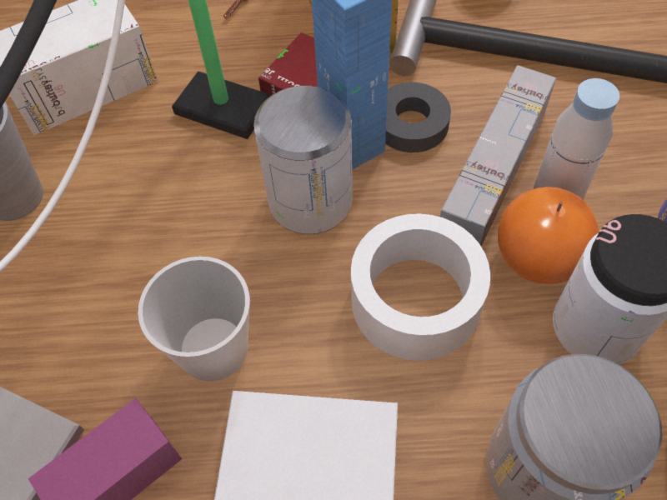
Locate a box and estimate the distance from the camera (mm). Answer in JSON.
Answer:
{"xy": [498, 152], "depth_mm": 596}

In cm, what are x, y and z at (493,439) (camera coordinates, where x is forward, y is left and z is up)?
(48.5, -10.8, -12.9)

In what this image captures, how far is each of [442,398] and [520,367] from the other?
6.6cm

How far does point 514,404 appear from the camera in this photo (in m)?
0.433

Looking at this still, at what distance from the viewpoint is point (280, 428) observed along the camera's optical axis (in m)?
0.508

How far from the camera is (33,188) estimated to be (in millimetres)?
624

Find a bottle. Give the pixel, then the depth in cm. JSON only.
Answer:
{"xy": [579, 138], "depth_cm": 54.0}

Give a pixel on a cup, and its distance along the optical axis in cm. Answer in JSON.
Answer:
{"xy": [198, 316], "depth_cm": 56.5}

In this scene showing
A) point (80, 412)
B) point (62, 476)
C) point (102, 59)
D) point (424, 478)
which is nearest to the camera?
point (62, 476)

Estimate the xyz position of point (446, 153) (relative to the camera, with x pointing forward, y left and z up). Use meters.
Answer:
(0.656, -0.104, 0.088)

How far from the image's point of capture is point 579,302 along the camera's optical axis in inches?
19.66

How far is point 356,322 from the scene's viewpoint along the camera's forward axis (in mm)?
571

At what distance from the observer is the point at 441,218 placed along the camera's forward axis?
22.14 inches

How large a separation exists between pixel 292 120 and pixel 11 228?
0.280m

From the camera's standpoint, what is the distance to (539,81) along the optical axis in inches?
25.03

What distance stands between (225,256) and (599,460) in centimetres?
33.8

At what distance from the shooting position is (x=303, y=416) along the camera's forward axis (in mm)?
512

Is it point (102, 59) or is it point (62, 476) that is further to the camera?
point (102, 59)

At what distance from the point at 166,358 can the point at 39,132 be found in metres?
0.277

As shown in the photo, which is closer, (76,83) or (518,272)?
(518,272)
